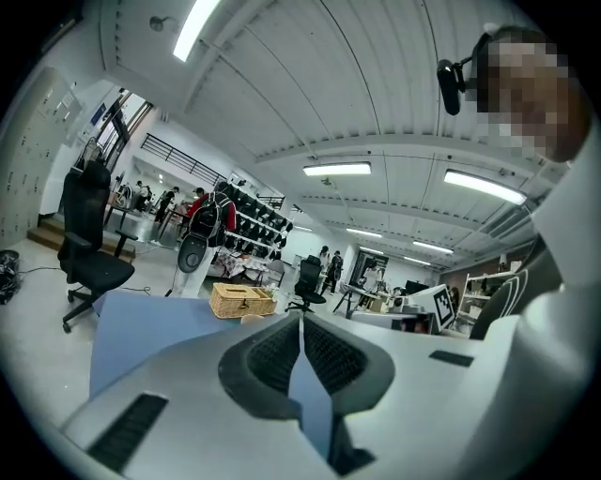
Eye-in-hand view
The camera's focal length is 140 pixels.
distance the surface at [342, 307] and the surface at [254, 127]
465.9 cm
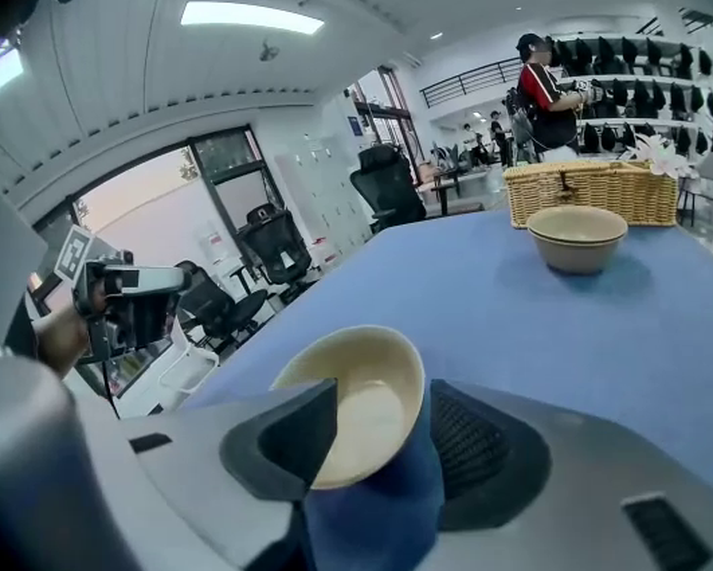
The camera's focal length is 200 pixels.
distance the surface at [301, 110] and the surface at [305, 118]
17.0 cm
